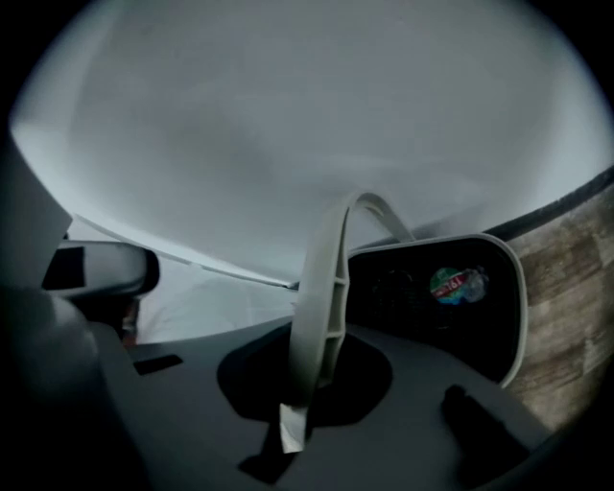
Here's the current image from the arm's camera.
I want to know how far the spot at [335, 352] is from the camera. Use millimeters. Roughly is fine. 73
